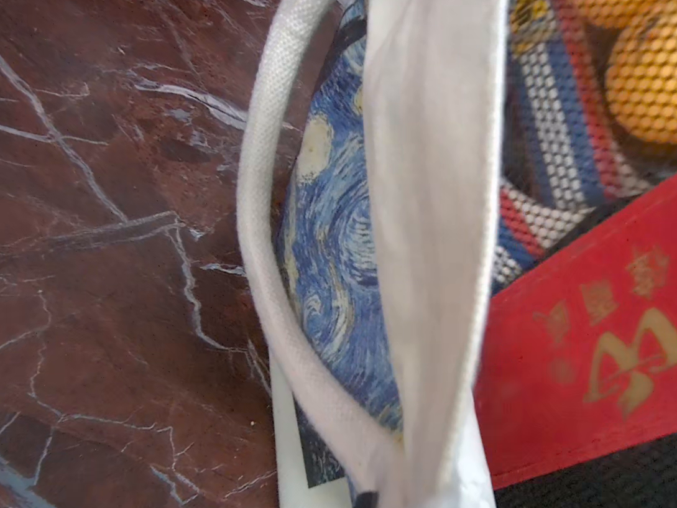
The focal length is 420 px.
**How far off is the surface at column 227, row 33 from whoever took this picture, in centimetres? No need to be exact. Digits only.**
33

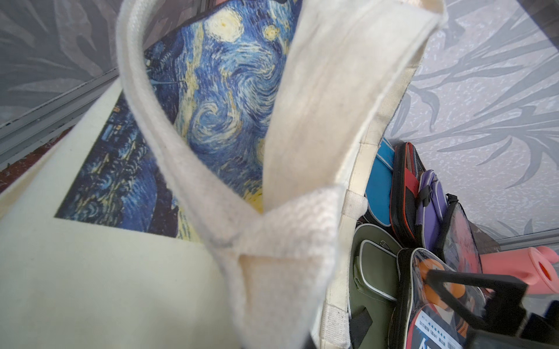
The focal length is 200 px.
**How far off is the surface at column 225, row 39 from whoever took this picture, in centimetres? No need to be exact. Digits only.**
13

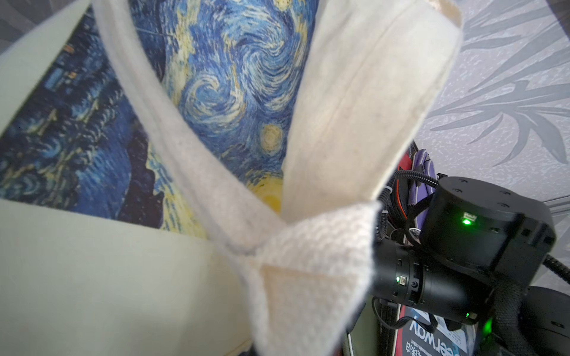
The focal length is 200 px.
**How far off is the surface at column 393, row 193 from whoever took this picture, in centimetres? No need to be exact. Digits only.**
41

